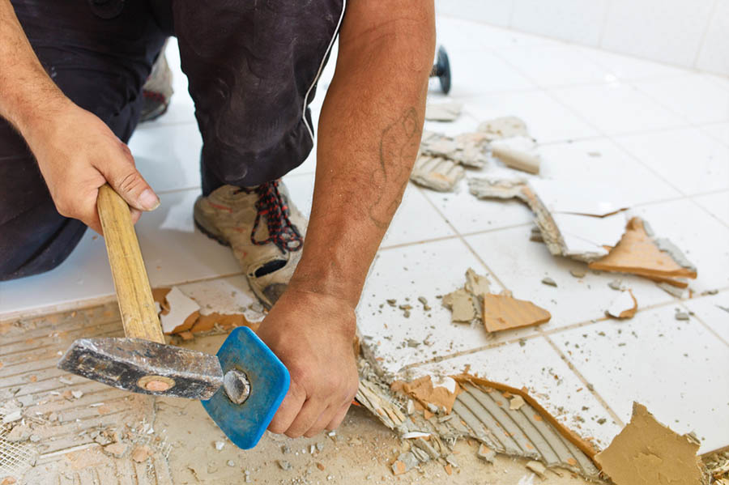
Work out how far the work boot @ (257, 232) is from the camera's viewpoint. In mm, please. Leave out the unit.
1160
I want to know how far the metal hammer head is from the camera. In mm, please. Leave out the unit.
785
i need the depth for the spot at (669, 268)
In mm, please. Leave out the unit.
1194
